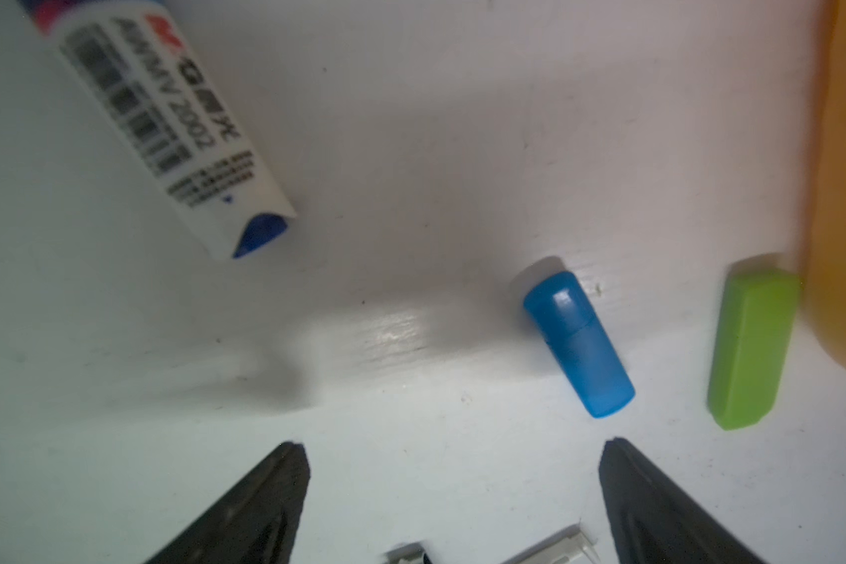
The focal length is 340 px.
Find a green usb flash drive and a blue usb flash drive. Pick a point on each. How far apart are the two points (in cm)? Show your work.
Green usb flash drive: at (752, 344), depth ≈ 10.6 cm
Blue usb flash drive: at (579, 339), depth ≈ 9.8 cm
Difference across the image ≈ 5.8 cm
Depth difference = 10.6 − 9.8 = 0.8 cm
Distance = √(difference across the image² + depth difference²) = √(5.8² + 0.8²) = 5.9 cm
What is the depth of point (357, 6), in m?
0.070
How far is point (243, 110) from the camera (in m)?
0.076
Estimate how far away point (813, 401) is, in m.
0.128
